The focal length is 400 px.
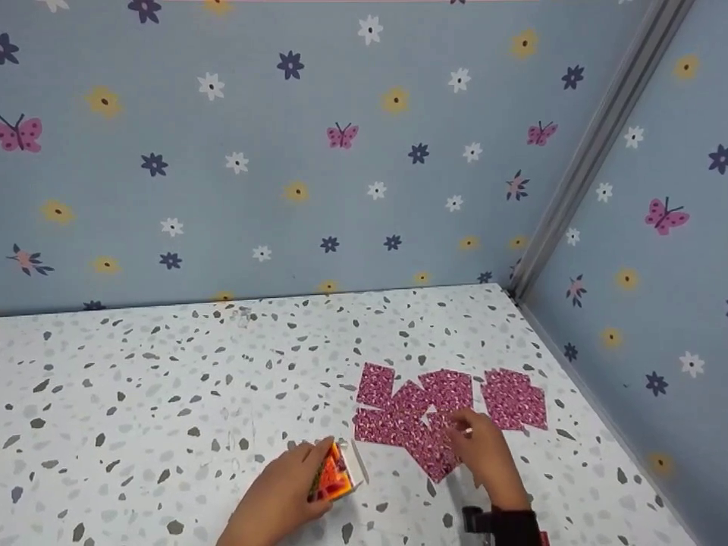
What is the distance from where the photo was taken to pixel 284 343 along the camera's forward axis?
2.417ft

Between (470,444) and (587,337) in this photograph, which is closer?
(470,444)

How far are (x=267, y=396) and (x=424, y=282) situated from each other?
43.5cm

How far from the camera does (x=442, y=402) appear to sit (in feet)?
2.269

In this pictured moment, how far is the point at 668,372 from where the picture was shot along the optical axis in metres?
0.679

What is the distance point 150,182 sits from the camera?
2.048ft

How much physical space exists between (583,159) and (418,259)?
1.188ft

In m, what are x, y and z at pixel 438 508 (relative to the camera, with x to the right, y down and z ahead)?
(0.103, 0.328, 0.558)

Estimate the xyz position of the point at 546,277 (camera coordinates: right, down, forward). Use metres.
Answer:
(0.412, 0.011, 0.928)

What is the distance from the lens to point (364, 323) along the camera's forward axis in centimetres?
80.7

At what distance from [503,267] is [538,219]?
13.4 cm

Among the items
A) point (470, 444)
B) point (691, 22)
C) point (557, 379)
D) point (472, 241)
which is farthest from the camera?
point (472, 241)

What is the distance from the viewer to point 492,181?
795 mm

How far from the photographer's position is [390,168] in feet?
2.356

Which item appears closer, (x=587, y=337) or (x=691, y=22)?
(x=691, y=22)

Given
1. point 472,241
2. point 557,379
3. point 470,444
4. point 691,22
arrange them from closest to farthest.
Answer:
point 470,444
point 691,22
point 557,379
point 472,241

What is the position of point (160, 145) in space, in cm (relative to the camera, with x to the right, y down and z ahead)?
(-31.0, -19.4, 59.6)

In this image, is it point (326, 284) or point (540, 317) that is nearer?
point (326, 284)

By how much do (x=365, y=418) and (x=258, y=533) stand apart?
0.948 ft

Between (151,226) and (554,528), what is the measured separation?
30.26 inches

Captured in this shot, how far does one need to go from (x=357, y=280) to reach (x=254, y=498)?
515mm

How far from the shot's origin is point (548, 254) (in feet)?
2.996

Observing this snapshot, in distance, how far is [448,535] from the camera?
532 millimetres
